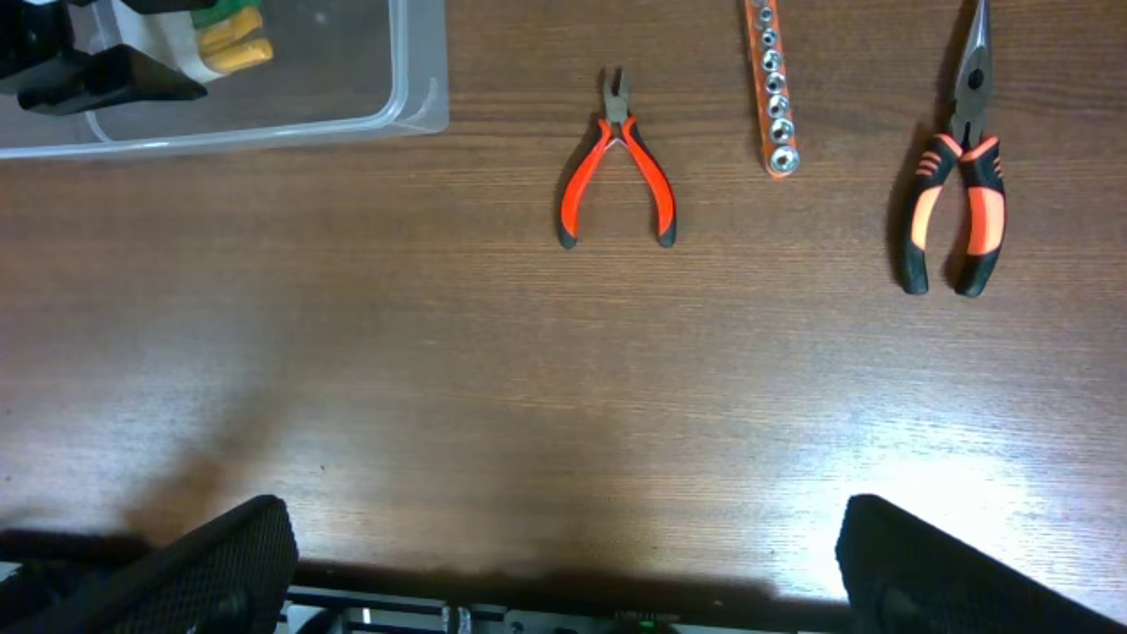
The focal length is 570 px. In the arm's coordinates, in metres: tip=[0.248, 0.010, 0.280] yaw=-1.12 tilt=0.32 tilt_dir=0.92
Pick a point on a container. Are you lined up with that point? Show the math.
Container: at (349, 85)
Spot straight below the gripper: (626, 306)
Error right in the image ~ -0.190 m
Error up in the image ~ 0.149 m
Image right, in the arm's axes = (cos(yaw), sin(yaw)) = (cos(-1.12), sin(-1.12)) = (0.436, -0.900)
Image up, in the arm's axes = (-sin(yaw), cos(yaw)) = (0.900, 0.436)
Move = error right * image right + error up * image up = -0.190 * (0.436, -0.900) + 0.149 * (0.900, 0.436) = (0.051, 0.236) m
Goal = tip + move = (0.248, 0.010) + (0.051, 0.236) = (0.299, 0.246) m
Distance to move = sqrt(0.051**2 + 0.236**2) = 0.241 m
Lined up (within 0.02 m)? 0.241 >= 0.02, so no
